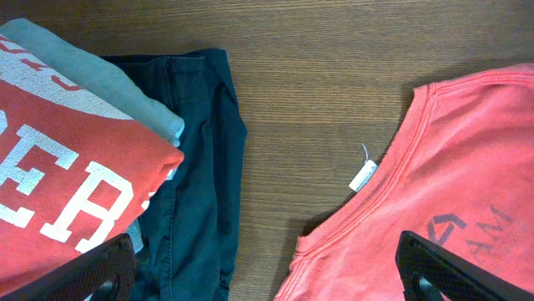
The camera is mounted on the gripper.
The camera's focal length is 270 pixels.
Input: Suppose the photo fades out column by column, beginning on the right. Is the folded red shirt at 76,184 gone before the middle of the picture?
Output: no
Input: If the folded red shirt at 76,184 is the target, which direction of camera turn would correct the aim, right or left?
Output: left
